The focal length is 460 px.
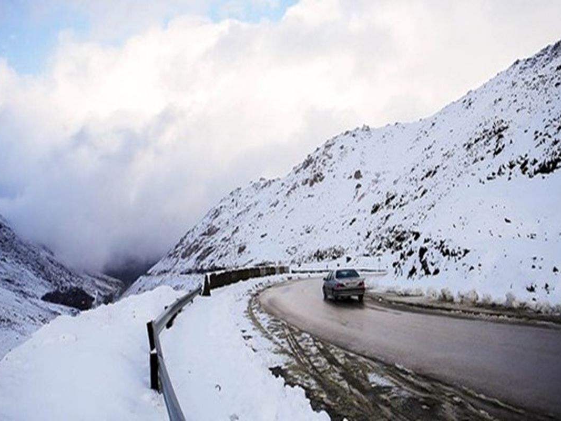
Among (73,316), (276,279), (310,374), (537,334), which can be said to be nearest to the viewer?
(310,374)

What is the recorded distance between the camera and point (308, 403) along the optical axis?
6.27 metres

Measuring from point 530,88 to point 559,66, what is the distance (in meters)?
6.62

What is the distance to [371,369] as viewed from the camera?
26.2ft

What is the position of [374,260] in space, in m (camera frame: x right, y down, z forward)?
(11.95, 6.37, 58.18)

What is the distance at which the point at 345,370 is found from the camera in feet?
26.4

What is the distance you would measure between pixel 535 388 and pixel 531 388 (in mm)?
58

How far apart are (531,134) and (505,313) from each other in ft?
86.4

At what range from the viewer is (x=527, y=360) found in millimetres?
7749

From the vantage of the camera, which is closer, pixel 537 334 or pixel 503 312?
pixel 537 334

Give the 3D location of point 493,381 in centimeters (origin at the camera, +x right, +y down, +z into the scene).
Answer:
(316, 252, 674)

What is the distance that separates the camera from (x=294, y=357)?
9.42 m

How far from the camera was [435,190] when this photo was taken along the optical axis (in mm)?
68733

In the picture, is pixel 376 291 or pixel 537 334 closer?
pixel 537 334

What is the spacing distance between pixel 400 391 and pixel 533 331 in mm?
5366

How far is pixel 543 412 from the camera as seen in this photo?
532cm

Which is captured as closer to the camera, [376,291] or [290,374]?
[290,374]

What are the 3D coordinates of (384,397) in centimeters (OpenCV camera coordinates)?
(146, 262, 644)

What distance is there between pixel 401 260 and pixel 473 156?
4530cm

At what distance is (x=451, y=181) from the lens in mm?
63064

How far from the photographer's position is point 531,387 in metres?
6.29

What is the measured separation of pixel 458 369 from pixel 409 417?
7.77ft

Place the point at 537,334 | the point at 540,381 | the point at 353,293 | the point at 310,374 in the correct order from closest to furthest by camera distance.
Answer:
the point at 540,381 < the point at 310,374 < the point at 537,334 < the point at 353,293
